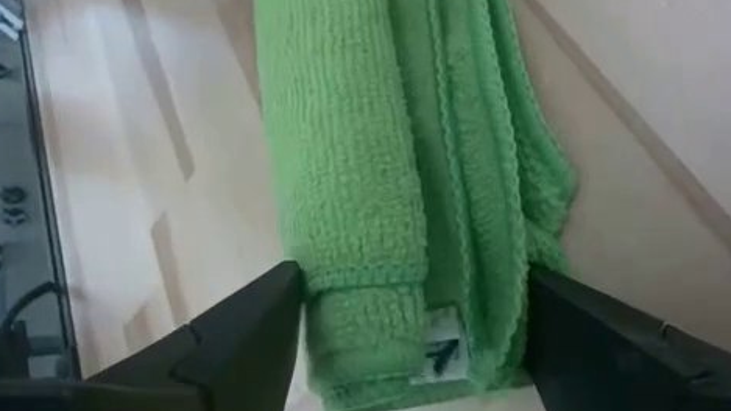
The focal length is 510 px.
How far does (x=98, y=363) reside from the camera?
0.246m

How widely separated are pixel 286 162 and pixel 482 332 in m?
0.056

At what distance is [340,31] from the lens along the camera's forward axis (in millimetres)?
113

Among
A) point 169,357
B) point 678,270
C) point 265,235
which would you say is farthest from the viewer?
point 265,235

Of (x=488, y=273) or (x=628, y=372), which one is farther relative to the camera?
(x=488, y=273)

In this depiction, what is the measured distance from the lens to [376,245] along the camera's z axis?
102 mm

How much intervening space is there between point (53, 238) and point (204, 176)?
16.8cm

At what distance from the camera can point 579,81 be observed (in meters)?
0.105

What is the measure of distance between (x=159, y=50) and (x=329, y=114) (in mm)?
161

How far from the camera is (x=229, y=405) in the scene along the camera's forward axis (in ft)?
0.212

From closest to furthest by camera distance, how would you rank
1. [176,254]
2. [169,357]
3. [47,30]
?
[169,357] → [176,254] → [47,30]

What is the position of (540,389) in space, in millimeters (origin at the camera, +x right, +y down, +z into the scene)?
(32, 34, 95)

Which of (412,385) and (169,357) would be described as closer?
(169,357)

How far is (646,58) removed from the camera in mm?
97

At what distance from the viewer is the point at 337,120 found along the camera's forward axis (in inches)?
4.27

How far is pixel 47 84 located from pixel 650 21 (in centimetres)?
36.8

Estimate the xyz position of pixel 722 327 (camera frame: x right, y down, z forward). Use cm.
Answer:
(6.1, 2.1, 8.7)

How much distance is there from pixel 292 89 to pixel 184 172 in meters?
0.111

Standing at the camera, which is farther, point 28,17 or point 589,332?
point 28,17

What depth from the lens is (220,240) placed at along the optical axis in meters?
0.186

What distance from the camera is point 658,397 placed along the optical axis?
2.47 inches

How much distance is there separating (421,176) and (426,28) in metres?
0.036

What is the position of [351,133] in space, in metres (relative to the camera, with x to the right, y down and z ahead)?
(-0.003, -0.016, 0.107)
